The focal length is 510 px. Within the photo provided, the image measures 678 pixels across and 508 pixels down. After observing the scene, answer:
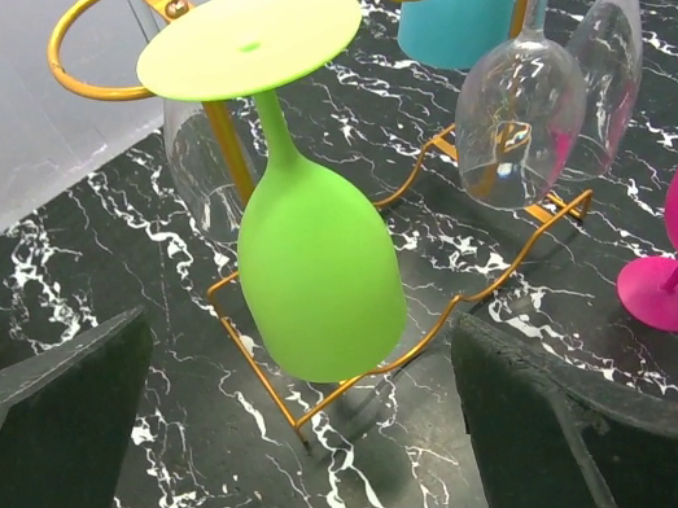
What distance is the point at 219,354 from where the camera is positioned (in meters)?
0.47

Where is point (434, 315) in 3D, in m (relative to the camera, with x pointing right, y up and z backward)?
(0.087, -0.056, -0.470)

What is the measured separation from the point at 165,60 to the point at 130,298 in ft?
1.35

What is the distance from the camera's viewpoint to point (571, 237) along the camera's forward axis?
0.50m

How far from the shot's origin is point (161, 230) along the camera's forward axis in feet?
1.89

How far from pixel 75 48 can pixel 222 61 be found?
53.7 cm

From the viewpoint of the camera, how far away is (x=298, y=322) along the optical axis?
226 millimetres

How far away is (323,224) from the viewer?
211 mm

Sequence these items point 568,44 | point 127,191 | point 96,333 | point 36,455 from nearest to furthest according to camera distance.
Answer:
point 36,455
point 96,333
point 568,44
point 127,191

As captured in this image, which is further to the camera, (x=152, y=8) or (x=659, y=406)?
(x=152, y=8)

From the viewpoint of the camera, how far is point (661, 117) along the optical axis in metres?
0.57

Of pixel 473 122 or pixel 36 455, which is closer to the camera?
pixel 36 455

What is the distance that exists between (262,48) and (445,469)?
34.5 cm

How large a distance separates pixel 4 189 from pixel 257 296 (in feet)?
1.80

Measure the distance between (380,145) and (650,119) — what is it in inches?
11.49

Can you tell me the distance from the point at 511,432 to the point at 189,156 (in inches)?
10.15

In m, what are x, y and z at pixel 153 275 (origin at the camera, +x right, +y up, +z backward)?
(-0.201, -0.023, -0.538)

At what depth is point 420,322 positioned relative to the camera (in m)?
0.47

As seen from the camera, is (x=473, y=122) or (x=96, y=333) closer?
(x=96, y=333)

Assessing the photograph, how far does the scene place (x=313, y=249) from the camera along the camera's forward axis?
0.692ft

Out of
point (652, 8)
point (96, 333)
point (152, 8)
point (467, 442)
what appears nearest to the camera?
point (96, 333)

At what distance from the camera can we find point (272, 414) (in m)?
0.43

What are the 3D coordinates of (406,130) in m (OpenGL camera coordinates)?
(0.079, 0.147, -0.614)
